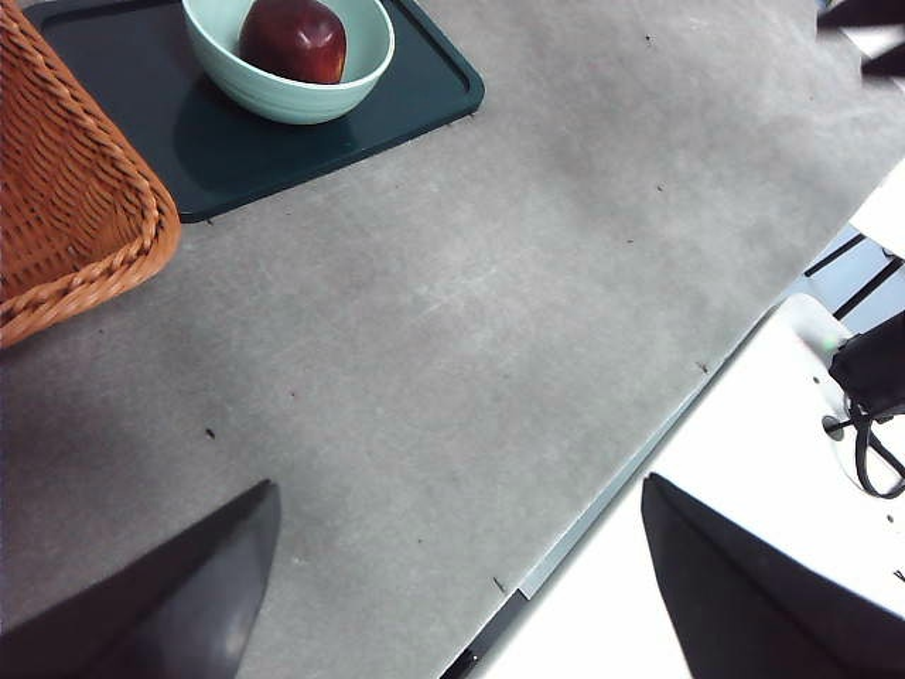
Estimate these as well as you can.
### How much further along its pointing direction must the tool tip go to reach the level of the wicker basket seen at x=62, y=212 (cm)? No need to be exact. Don't use digits.
twenty centimetres

### Does the direction the gripper faces take it within 5 centimetres of the bowl seen at x=292, y=89? Answer yes or no.
no

### lateral offset of the plum seen at x=294, y=38 from the gripper fingers (cm)? No need to be exact. Don't use digits.
left by ten centimetres

### To point my fingers straight at the plum seen at x=294, y=38, up or down in my image?
up

### Looking at the wrist camera feed, what's the up/down separation between the dark tray seen at x=212, y=142 and the gripper's pointing line (cm)? No need to be exact. Don't use digits.
up by five centimetres

